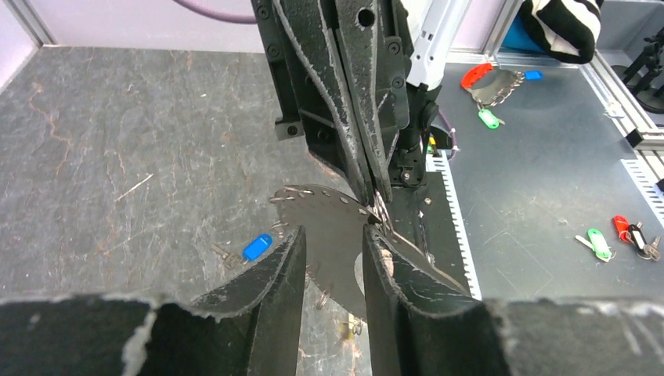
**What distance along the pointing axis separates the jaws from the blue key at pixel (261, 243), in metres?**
0.171 metres

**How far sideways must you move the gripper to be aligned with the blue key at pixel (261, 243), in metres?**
left: 0.106 metres

